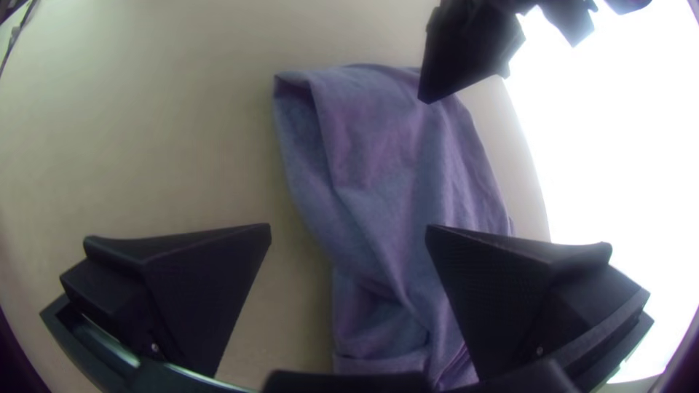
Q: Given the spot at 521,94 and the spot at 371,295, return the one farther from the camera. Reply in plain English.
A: Looks like the spot at 521,94.
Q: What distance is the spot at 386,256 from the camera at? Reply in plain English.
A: It's about 11.9 cm away.
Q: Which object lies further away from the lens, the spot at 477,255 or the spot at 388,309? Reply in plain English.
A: That would be the spot at 388,309.
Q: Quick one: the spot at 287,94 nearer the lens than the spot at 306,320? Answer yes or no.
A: no
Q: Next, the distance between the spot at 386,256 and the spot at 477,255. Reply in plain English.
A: Approximately 5.9 cm.
